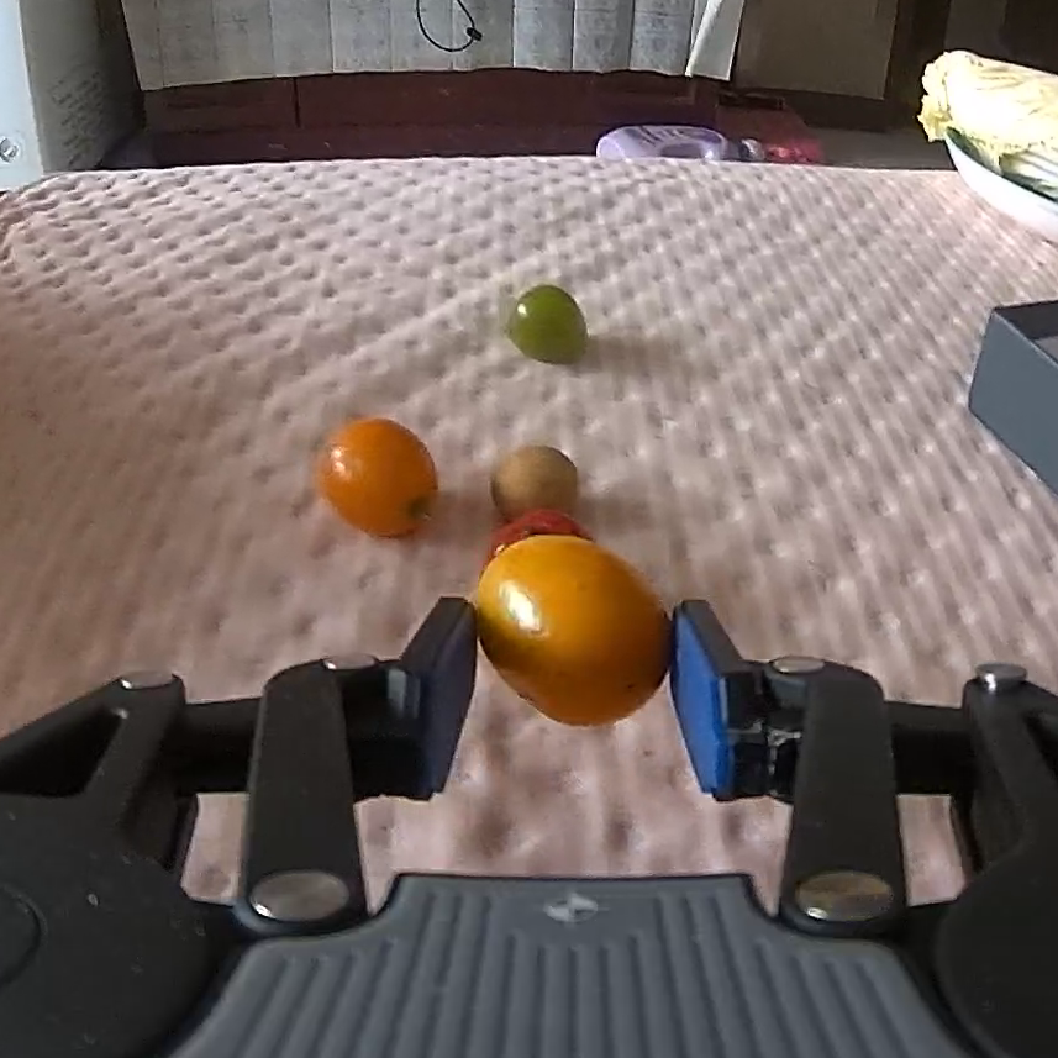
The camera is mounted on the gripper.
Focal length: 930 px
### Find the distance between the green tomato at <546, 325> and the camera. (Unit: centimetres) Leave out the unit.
32.9

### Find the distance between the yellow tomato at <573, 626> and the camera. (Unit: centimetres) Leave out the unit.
14.9

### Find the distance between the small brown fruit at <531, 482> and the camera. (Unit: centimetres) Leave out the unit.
25.5

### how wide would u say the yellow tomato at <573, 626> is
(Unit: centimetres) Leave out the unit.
3.6

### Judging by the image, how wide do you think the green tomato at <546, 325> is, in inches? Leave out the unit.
1.1

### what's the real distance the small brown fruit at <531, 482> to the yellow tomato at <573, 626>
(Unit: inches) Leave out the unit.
4.2

